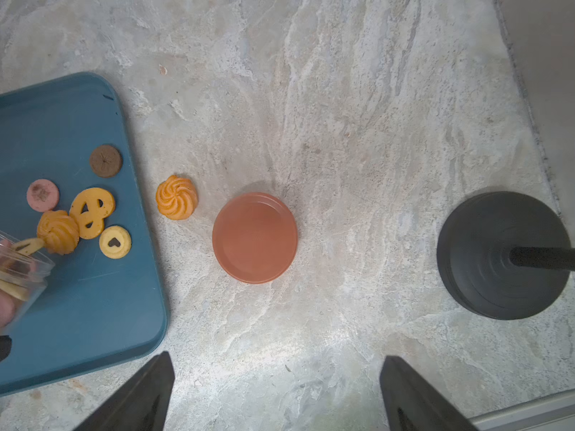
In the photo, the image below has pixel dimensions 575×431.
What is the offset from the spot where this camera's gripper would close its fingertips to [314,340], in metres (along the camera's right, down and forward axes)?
(0.031, 0.062, 0.147)

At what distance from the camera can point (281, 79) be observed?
0.844 ft

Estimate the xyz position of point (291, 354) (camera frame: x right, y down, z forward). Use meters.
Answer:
(0.003, 0.131, 0.238)

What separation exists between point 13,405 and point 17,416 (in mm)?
11

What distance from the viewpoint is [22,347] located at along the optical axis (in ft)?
0.739

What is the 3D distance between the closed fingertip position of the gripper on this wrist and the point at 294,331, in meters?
0.157

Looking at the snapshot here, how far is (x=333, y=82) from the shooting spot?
259 mm

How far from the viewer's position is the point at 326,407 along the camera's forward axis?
235mm

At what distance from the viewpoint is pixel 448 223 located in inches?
9.70

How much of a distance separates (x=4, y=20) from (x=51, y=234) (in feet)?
0.750

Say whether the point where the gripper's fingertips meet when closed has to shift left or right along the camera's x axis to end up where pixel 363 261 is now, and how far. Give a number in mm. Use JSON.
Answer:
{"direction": "right", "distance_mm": 81}

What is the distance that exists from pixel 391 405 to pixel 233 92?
26.6 centimetres

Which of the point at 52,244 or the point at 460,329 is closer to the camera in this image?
the point at 52,244

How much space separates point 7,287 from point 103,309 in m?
0.076

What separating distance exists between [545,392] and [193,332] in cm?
35.3

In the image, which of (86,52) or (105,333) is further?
(86,52)

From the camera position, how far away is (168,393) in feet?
0.280

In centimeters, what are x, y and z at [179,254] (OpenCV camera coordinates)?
(-11.1, 3.8, 24.1)

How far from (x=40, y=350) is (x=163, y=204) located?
188 millimetres

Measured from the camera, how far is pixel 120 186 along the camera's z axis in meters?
0.241

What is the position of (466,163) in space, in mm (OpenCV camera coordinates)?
(180, -47, 256)

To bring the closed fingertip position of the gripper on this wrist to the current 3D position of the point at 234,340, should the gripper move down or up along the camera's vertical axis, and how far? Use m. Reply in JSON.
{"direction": "down", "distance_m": 0.063}

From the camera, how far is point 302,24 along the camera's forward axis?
26.2cm

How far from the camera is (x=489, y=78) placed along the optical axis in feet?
0.863
